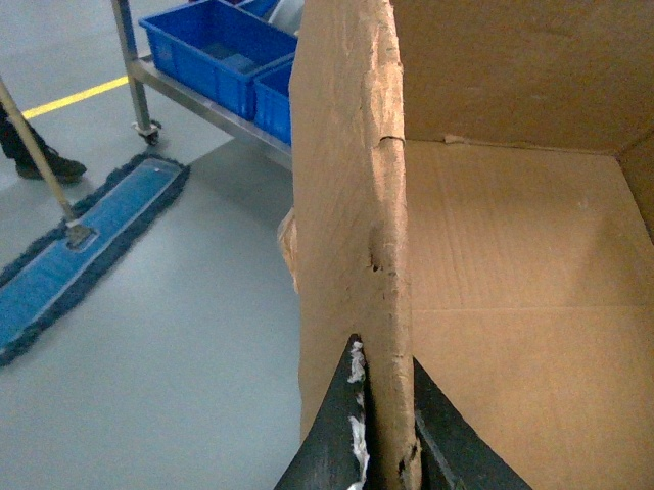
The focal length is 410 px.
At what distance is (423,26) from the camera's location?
0.780ft

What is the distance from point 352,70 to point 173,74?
1.402 m

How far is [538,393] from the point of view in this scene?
0.903 ft

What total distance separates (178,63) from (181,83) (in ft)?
0.206

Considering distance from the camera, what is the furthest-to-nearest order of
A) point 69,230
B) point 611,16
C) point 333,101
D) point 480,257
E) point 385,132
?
1. point 69,230
2. point 480,257
3. point 611,16
4. point 333,101
5. point 385,132

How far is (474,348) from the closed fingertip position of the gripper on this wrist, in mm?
200

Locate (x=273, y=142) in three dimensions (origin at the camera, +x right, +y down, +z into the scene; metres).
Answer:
(-0.206, -0.340, 1.257)

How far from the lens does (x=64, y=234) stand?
52.44 inches

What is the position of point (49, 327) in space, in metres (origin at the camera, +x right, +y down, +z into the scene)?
(-0.823, 0.208, 1.153)

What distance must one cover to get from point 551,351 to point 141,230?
141.9 centimetres

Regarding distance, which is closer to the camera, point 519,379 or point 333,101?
point 333,101

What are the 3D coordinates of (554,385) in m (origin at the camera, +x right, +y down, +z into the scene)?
(0.144, 0.090, 0.280)

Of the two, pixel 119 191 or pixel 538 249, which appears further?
pixel 119 191

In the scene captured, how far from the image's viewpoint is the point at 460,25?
0.789 ft

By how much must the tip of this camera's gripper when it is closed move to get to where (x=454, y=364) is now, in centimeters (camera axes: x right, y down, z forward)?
(6.5, 5.0, 16.9)

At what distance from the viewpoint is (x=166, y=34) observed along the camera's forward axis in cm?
121.0

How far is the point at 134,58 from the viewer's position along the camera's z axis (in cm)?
136.7

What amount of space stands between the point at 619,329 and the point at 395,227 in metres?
0.314

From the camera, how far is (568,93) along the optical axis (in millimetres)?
300

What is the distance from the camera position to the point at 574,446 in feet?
0.877

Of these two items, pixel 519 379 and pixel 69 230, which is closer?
pixel 519 379

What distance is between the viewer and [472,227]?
320 millimetres

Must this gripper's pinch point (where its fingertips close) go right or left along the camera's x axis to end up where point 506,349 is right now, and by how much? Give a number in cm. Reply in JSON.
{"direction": "right", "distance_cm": 10.4}

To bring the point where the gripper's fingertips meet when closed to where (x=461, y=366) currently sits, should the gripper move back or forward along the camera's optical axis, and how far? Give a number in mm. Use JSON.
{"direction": "forward", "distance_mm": 170}

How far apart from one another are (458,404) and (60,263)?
1367 mm

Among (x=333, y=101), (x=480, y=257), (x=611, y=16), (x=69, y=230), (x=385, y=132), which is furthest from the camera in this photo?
(x=69, y=230)

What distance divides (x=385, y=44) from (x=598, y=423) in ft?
0.951
